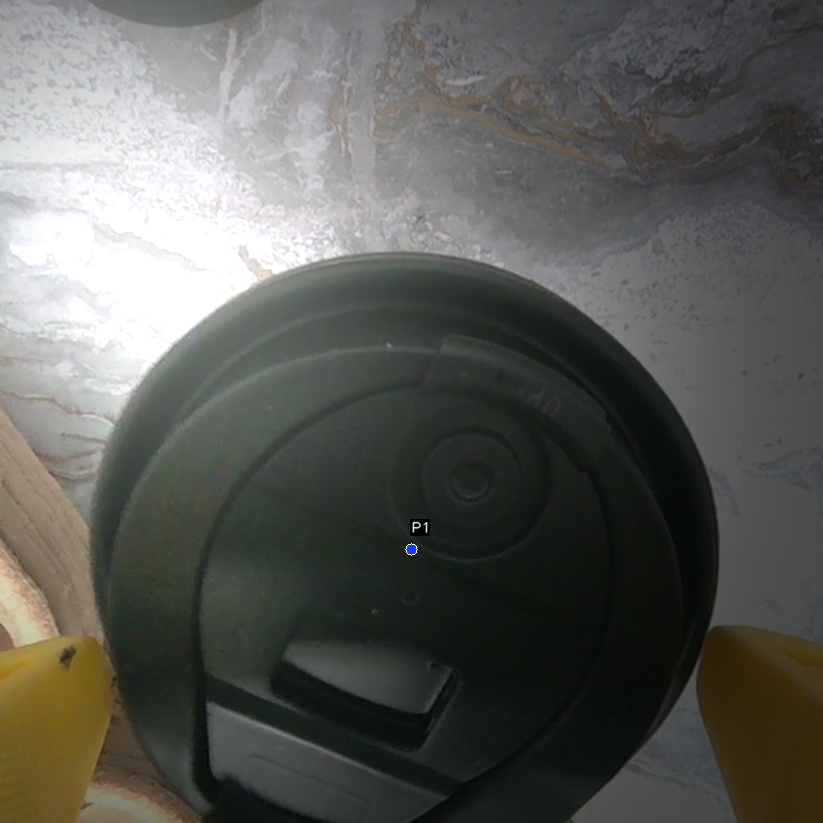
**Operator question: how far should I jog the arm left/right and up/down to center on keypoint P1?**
Right: 0.1 centimetres, up: 2.3 centimetres.

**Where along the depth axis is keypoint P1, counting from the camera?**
Roughly 7.9 centimetres.

